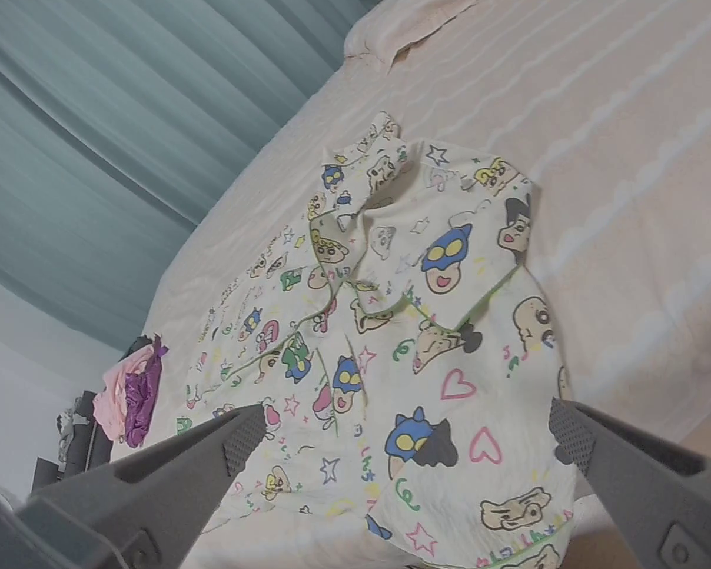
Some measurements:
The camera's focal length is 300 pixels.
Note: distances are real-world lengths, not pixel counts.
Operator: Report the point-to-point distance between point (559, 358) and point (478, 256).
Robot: roughly 8.8 centimeters
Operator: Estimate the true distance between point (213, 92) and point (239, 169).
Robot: roughly 45.5 centimeters
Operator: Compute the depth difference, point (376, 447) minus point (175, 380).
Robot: Approximately -43.6 centimeters.
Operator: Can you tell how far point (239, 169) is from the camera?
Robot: 165.3 centimeters, roughly.
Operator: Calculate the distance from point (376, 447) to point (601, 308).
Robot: It's about 18.0 centimeters.
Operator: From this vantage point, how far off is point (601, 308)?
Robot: The camera is 14.8 centimeters from point (601, 308).
